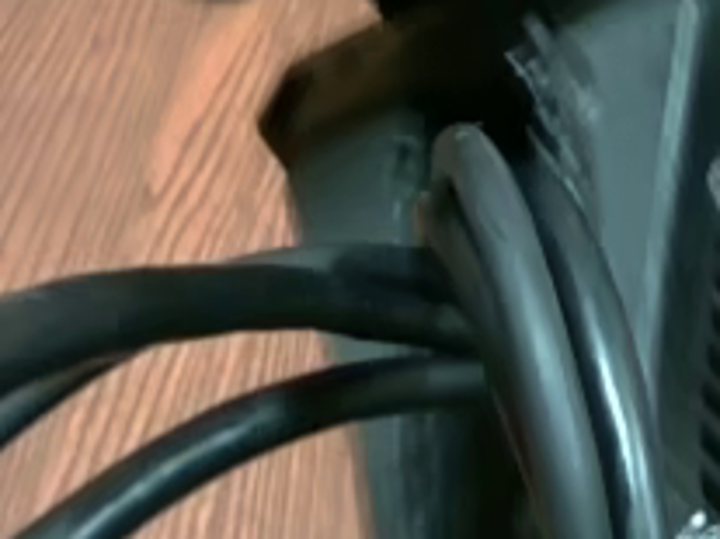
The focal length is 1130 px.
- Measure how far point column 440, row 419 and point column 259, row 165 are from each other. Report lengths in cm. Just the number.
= 58.1
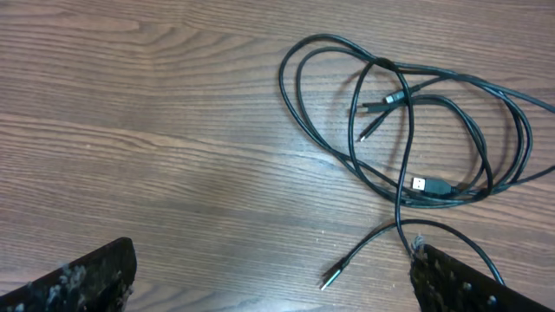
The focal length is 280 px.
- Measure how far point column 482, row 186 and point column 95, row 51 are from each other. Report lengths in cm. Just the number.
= 45.9
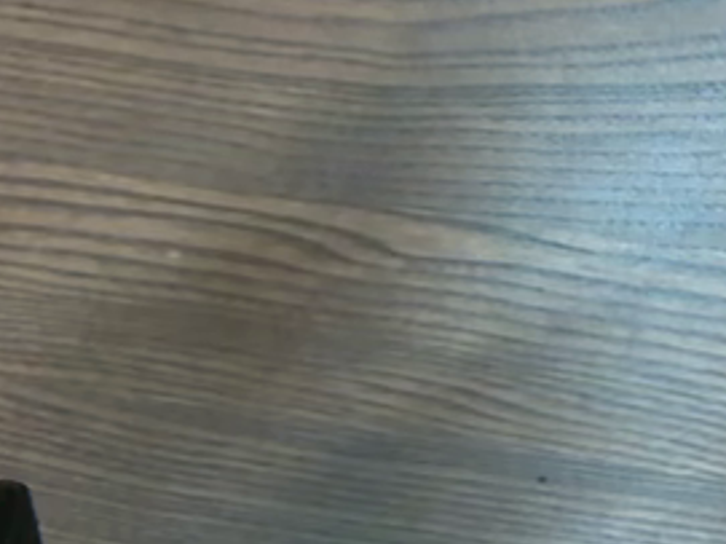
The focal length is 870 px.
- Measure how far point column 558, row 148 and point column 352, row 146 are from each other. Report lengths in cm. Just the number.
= 6.7
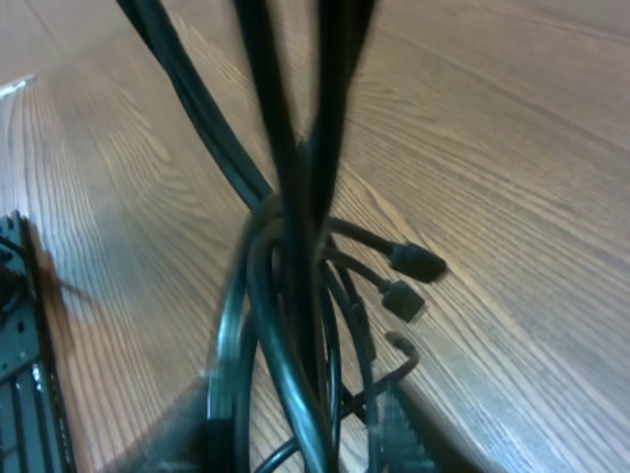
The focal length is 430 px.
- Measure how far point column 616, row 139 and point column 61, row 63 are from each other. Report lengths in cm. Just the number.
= 93.0
